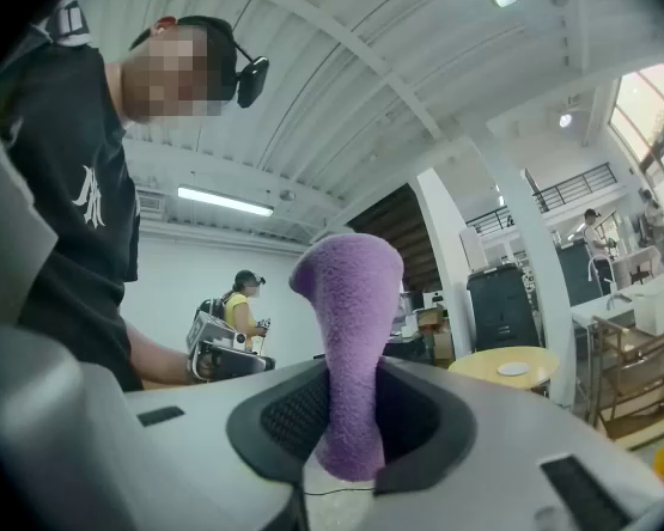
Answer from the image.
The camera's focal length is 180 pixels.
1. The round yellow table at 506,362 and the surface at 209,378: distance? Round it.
1.2 m
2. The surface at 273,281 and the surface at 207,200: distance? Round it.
1.9 m
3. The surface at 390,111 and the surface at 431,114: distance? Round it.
0.4 m
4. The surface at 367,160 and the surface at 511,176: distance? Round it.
1.5 m
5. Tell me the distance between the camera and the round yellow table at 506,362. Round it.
0.6 m
